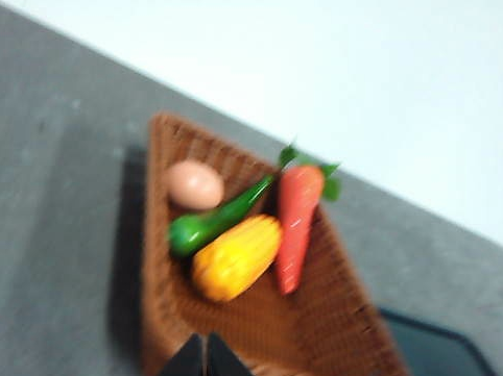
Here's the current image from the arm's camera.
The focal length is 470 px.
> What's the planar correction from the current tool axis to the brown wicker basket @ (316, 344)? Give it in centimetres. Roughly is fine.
9 centimetres to the right; 14 centimetres down
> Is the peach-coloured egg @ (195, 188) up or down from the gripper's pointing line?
down
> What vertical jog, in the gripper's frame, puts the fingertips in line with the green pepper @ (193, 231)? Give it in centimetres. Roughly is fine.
5 centimetres down
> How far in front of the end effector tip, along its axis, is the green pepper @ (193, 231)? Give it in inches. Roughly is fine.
about 9 inches
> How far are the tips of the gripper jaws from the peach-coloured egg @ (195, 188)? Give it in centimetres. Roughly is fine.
about 31 centimetres
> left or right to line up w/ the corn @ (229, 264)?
right
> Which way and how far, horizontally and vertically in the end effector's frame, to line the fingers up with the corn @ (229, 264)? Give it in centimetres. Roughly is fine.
2 centimetres to the right; 7 centimetres down
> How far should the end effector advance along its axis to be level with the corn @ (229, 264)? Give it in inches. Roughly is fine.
about 8 inches
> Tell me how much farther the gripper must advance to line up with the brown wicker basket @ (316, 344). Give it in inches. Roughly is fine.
about 8 inches
